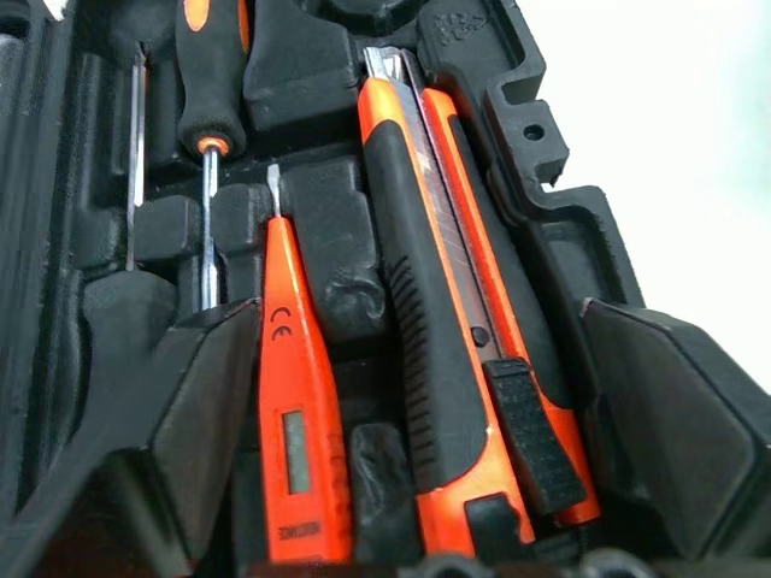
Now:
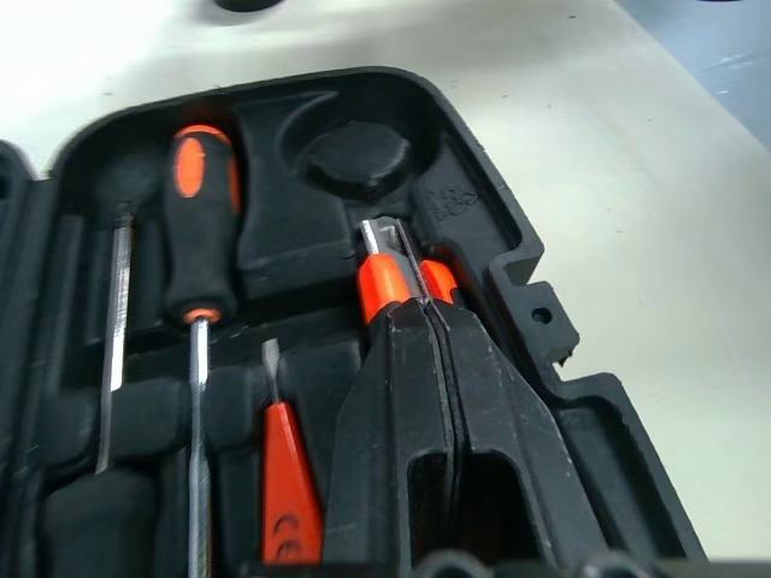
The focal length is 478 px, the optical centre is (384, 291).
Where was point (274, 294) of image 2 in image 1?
[278, 124]
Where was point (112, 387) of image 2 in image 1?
[135, 203]
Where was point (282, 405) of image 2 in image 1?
[282, 219]
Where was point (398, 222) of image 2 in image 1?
[402, 52]
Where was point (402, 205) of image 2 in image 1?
[409, 34]
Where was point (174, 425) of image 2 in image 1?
[186, 234]
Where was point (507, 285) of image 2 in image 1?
[503, 105]
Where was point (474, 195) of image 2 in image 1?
[482, 19]
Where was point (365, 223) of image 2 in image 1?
[368, 50]
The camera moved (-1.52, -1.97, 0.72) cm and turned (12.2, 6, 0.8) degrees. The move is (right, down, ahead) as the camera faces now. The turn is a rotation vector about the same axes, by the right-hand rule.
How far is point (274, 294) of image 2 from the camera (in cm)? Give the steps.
Match in image 1: (278, 124)
Lens distortion: small
With the camera's turn undone = (278, 124) rotated by (-12.2, -6, -0.8) degrees = (229, 231)
Parallax in y = 231 - 294 = -63 px
Pixels from centre = 231 - 291 = -60 px
Depth = (focal length × move down - pixels from centre × move ahead) / parallax = (478 × (-1.97) - (-60) × 0.72) / (-63) = (-941.66 - (-43.2)) / (-63) = -898.46 / (-63) = 14.3 cm
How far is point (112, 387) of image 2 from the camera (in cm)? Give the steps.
Match in image 1: (135, 203)
Lens distortion: small
With the camera's turn undone = (135, 203) rotated by (-12.2, -6, -0.8) degrees = (72, 308)
Parallax in y = 308 - 387 = -79 px
Pixels from centre = 308 - 291 = 17 px
Depth = (focal length × move down - pixels from centre × move ahead) / parallax = (478 × (-1.97) - 17 × 0.72) / (-79) = (-941.66 - 12.24) / (-79) = -953.9 / (-79) = 12.1 cm
